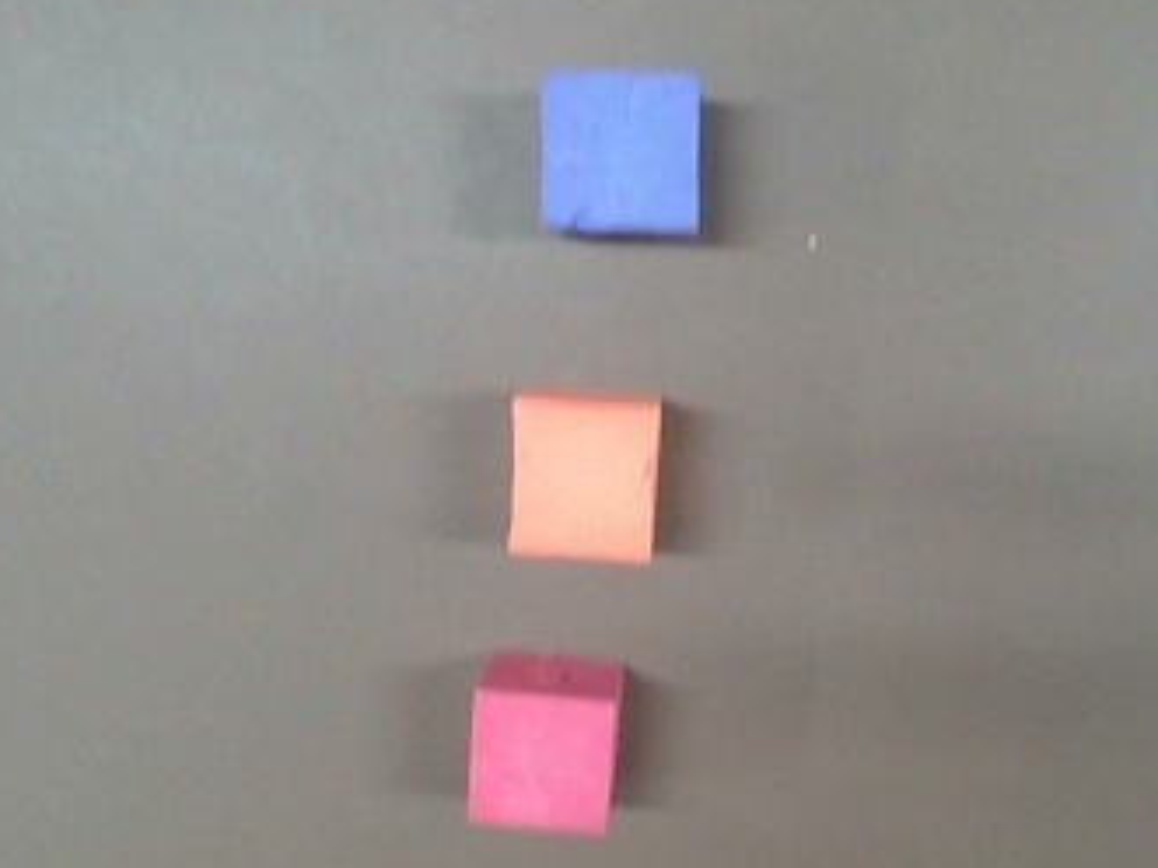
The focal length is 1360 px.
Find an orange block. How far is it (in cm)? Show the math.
Position in the image: (585, 453)
Endpoints: (580, 556), (589, 392)
Size in pixels = √((589 − 580)² + (556 − 392)²) = 164 px
True size ≈ 6.7 cm
Depth = focal length × true size / size in pixels = 1360 × 6.7 / 164 = 55.6 cm
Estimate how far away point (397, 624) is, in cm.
62.0
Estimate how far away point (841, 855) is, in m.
0.64
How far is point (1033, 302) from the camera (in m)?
0.59
